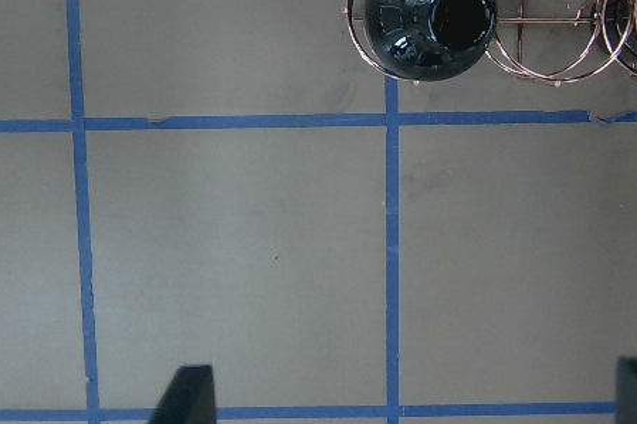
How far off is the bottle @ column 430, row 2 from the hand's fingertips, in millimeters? about 142 mm
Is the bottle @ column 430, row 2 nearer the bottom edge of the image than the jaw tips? no
